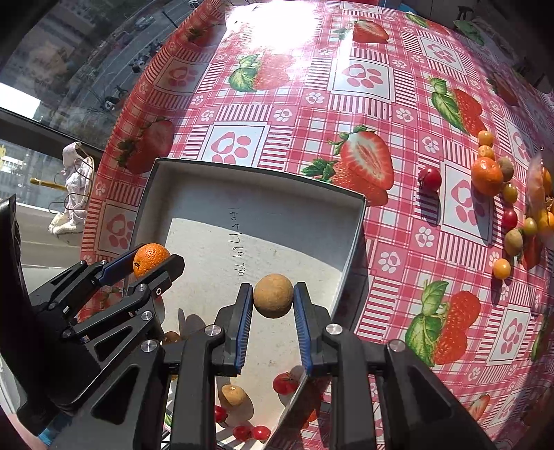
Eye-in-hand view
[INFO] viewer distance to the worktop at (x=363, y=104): 17.2 cm
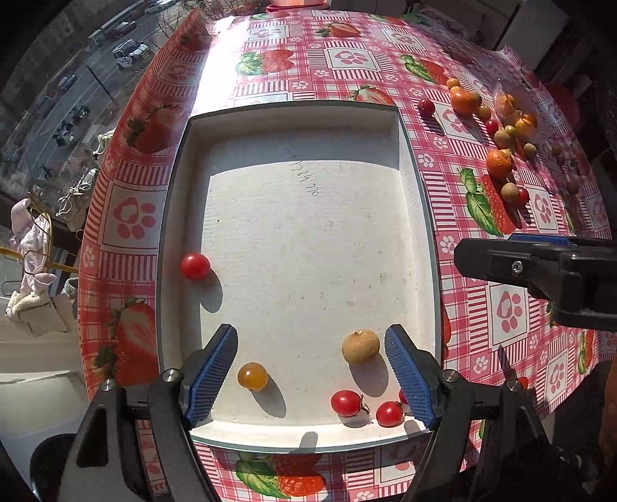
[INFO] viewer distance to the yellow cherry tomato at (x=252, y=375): 15.5 cm
